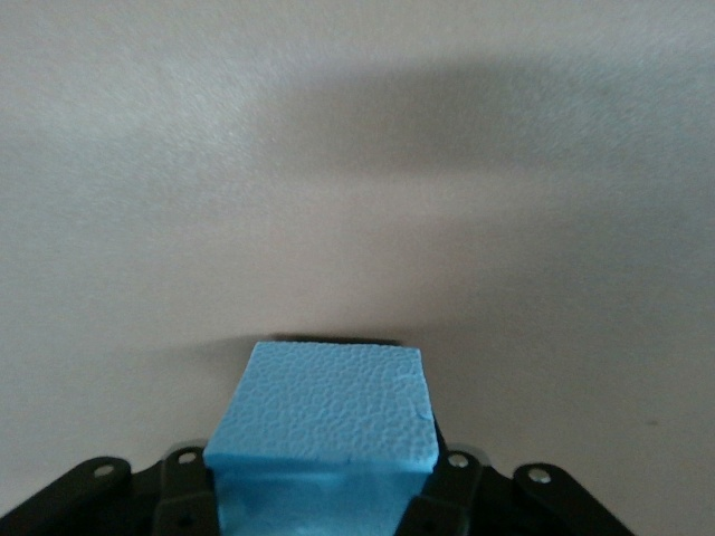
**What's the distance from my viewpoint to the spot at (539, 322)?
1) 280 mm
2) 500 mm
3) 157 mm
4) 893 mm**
3

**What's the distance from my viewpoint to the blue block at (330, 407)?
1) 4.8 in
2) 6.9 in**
1

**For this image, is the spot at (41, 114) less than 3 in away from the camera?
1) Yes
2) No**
2

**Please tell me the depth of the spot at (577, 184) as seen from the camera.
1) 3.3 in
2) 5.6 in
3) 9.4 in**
2

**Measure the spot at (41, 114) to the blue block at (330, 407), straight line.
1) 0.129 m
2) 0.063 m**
1

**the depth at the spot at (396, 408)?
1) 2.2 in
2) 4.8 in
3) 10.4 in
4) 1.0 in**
2

